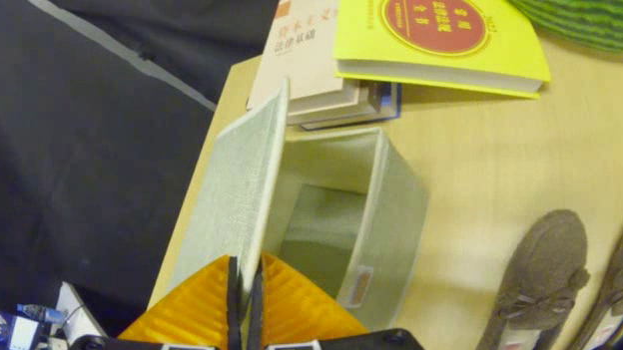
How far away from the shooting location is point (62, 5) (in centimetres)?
61.9

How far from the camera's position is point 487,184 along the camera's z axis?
1.104 feet

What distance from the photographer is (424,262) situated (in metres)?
0.348

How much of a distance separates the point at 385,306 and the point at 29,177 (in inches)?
41.70

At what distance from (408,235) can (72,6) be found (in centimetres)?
106.9

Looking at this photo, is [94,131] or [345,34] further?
[94,131]

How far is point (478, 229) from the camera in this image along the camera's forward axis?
326 mm

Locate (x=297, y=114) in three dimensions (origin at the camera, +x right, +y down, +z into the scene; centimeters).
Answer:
(-1.9, -9.6, 44.0)

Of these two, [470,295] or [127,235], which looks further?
[127,235]

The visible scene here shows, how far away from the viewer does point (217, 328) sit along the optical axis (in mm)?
88

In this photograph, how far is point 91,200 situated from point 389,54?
3.347ft

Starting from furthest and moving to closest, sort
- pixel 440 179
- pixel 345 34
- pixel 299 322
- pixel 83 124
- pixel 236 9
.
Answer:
pixel 83 124 → pixel 236 9 → pixel 440 179 → pixel 345 34 → pixel 299 322

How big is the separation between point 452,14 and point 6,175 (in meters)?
1.221

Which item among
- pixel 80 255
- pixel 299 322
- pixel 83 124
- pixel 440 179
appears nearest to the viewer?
pixel 299 322

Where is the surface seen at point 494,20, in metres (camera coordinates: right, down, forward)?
(0.255, -0.206, 0.318)

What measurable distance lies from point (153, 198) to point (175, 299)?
1043 mm

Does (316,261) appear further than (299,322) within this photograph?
Yes

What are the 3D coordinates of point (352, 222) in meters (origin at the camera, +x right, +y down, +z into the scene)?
(0.056, 0.073, 0.419)

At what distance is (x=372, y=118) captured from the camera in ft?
1.463

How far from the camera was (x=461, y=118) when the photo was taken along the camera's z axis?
0.382 metres

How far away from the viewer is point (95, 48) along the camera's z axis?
2.405ft

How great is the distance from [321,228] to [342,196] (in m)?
0.057

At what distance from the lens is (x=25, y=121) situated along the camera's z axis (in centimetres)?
67.1
